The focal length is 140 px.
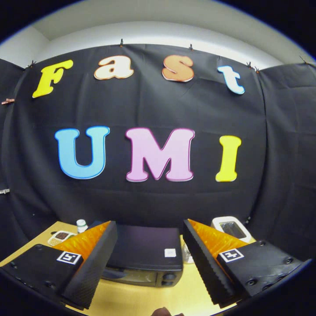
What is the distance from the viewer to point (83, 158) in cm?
73.1

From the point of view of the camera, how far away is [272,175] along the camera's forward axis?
77.8cm

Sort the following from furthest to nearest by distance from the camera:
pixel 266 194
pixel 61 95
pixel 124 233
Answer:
1. pixel 266 194
2. pixel 61 95
3. pixel 124 233

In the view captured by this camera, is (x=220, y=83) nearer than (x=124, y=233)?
No

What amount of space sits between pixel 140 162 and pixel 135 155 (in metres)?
0.045

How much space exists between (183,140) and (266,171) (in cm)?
67.7

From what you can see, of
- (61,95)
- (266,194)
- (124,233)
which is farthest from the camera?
(266,194)

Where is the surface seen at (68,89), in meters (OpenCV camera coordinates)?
(-0.551, -0.507, 0.670)

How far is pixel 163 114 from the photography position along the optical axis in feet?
2.483

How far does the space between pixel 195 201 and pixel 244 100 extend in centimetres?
84.9

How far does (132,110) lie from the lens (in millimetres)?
739

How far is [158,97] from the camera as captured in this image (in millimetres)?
746

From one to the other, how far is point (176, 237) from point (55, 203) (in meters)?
0.799

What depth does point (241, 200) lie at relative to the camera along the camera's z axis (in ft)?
2.799

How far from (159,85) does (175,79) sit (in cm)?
11.8

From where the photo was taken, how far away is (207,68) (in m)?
0.756

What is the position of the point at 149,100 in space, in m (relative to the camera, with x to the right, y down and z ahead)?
(-0.044, -0.370, 0.744)

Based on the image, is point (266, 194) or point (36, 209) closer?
point (36, 209)

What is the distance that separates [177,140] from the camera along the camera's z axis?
77.3 cm

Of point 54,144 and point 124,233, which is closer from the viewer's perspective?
point 124,233

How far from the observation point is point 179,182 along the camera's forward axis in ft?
2.612

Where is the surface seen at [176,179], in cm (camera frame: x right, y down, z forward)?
(10.5, 13.9, 79.3)

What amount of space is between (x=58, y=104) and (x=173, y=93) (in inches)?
27.57
